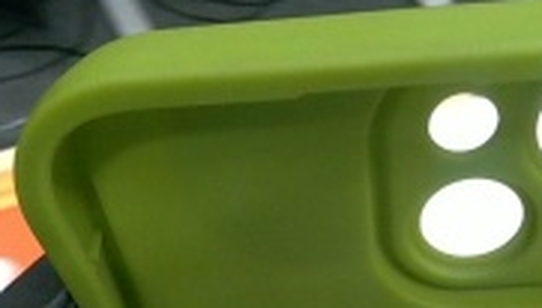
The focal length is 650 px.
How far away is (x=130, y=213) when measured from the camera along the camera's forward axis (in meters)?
0.08

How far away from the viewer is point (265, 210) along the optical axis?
7.5 centimetres

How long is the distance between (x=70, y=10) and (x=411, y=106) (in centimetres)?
166.3

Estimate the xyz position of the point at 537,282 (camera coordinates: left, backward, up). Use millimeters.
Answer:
(-33, -78, -16)

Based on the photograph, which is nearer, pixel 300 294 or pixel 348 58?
pixel 348 58

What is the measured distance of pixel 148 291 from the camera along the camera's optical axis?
0.08m

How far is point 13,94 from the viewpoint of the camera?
4.678 feet

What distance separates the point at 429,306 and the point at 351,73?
0.117ft

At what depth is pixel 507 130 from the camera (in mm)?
69

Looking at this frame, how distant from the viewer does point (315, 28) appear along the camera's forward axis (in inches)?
2.56

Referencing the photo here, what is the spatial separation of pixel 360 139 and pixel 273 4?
164.4cm

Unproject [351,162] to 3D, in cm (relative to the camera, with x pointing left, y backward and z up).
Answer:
(-0.9, -7.1, -0.1)

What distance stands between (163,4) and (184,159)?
5.413 feet

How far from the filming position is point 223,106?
0.226 ft

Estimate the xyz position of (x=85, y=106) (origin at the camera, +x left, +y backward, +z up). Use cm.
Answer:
(1.7, -6.3, 0.4)

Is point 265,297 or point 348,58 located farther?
point 265,297

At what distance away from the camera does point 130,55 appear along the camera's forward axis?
0.216 feet

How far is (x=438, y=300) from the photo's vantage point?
0.08 meters

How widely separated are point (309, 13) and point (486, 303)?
1613mm
